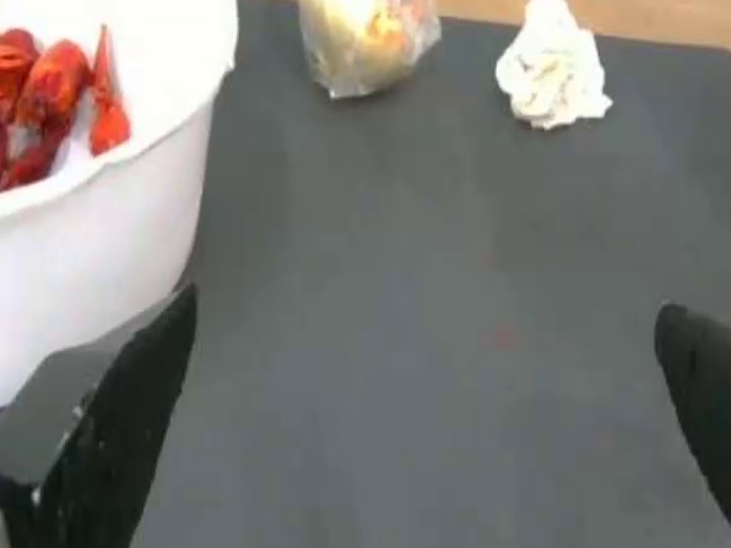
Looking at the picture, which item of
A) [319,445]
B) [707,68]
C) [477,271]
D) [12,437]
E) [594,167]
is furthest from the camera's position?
[707,68]

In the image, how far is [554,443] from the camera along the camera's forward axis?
27.3 cm

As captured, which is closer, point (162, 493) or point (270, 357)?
point (162, 493)

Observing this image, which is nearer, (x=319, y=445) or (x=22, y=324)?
(x=22, y=324)

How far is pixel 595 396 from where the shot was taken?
0.963ft

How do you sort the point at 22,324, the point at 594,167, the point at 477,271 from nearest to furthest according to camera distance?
the point at 22,324 < the point at 477,271 < the point at 594,167

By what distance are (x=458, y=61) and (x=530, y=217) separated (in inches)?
5.69

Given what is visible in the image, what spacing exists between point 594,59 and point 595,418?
0.243 m

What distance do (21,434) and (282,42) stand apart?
1.296 feet

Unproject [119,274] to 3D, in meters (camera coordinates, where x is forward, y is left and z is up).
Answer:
(0.230, 0.094, 0.000)

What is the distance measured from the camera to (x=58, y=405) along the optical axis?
0.087m

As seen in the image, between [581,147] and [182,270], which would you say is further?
[581,147]

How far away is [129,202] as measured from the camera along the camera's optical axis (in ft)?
0.699

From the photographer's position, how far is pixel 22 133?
0.307m

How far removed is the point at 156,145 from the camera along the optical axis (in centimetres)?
20.8

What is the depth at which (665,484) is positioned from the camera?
0.267 metres

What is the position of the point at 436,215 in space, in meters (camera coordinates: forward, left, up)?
(0.359, -0.043, 0.026)

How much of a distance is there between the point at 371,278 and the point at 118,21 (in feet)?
0.538

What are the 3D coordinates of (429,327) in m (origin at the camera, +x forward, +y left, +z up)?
(0.305, -0.033, -0.021)

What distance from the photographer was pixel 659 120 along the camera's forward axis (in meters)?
0.465

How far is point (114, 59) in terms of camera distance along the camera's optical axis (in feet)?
1.050

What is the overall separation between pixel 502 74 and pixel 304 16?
0.478 ft

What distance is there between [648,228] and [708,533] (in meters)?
0.168
